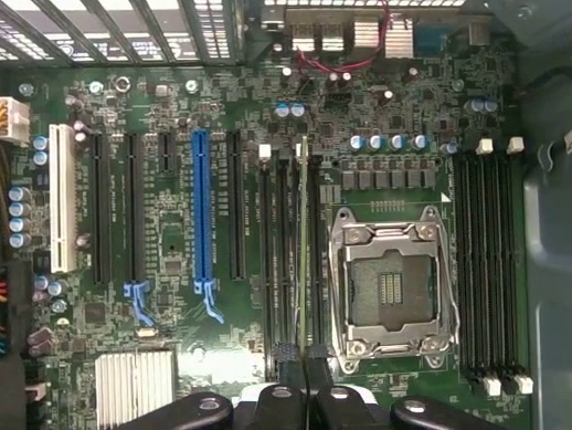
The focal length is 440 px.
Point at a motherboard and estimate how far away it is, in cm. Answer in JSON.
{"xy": [171, 180], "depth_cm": 27.1}
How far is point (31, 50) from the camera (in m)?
0.241
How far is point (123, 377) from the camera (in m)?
0.257
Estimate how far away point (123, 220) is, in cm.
26.8
